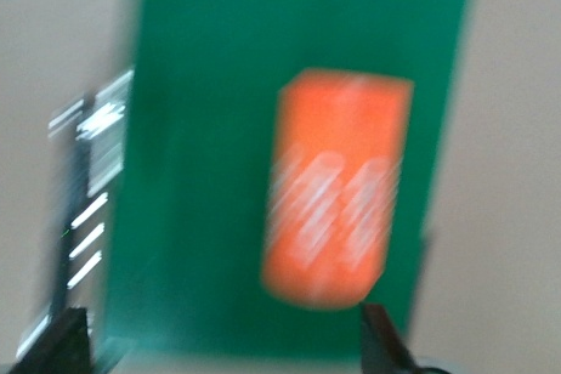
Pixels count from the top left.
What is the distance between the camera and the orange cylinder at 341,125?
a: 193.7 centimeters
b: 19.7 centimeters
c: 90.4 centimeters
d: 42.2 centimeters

b

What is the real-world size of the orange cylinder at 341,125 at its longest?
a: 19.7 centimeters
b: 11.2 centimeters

b

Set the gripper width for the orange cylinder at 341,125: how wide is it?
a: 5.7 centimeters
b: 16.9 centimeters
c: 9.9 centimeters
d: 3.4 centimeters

a

